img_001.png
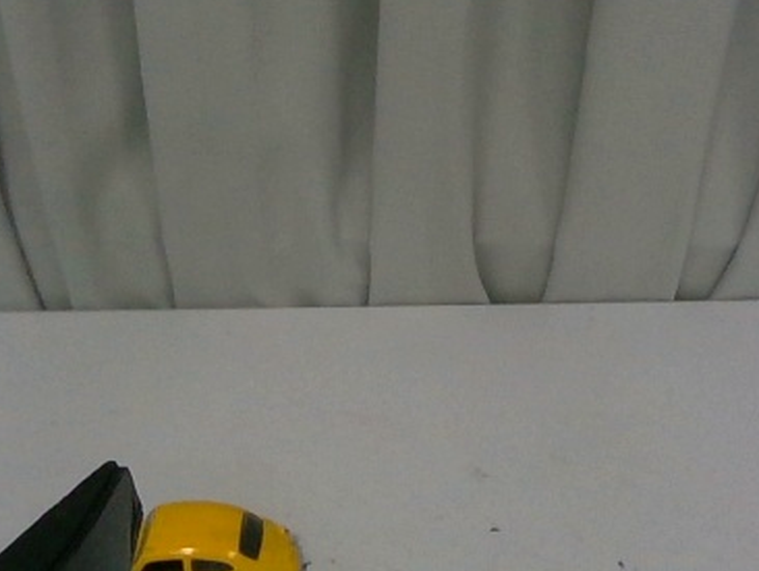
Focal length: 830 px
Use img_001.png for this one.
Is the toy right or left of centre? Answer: left
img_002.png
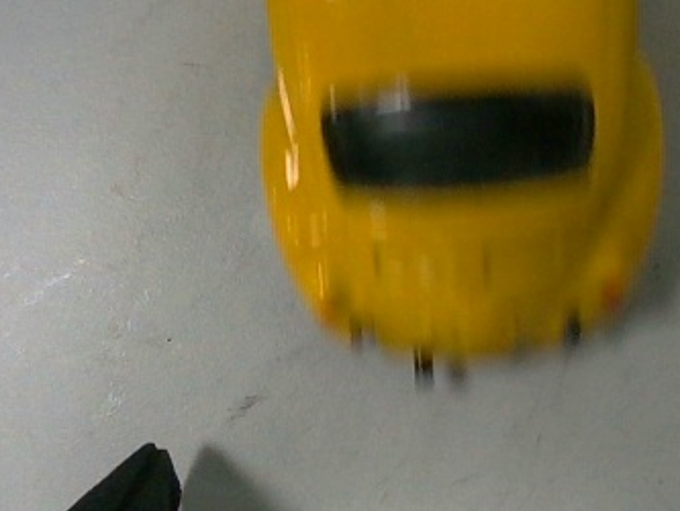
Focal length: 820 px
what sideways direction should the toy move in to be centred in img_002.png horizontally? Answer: left
